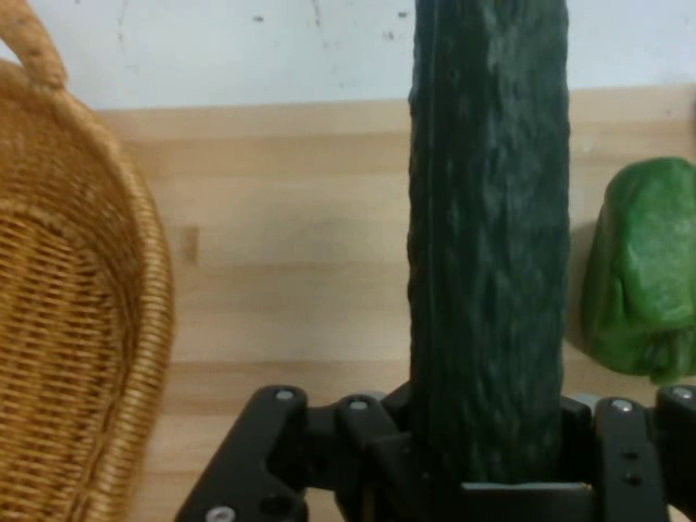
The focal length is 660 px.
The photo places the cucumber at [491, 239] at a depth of 116 mm.
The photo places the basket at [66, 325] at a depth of 317 mm.
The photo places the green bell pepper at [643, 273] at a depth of 241 mm.
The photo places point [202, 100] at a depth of 369 mm.
